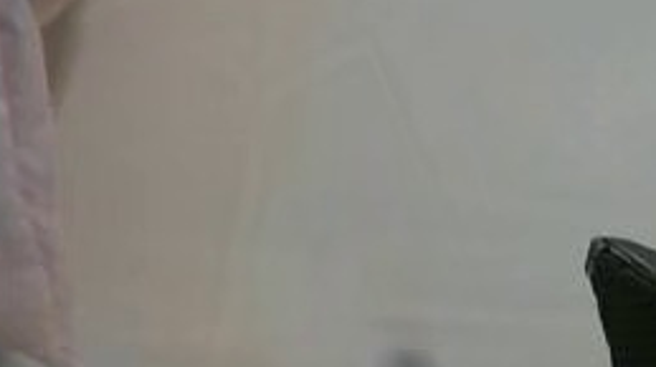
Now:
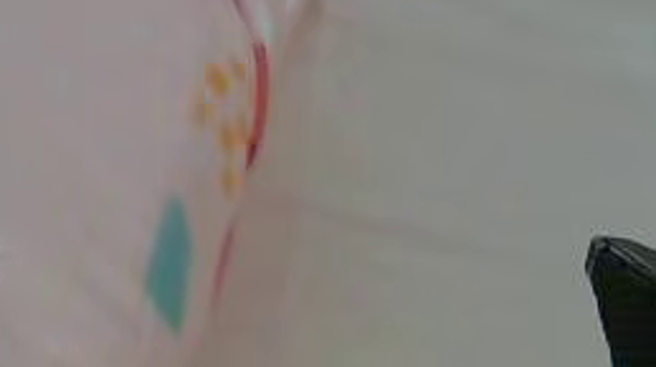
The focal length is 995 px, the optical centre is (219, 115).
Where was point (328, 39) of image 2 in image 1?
out of view
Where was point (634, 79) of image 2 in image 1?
out of view
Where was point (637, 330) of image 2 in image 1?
on the gripper
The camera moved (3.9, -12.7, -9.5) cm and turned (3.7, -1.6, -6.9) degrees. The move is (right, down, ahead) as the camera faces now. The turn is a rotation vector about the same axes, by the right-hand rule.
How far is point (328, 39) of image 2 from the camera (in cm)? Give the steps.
In image 1: out of view, so can't triangulate
Depth ~ 41.3 cm
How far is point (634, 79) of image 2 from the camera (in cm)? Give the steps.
In image 1: out of view, so can't triangulate
Depth ~ 39.7 cm
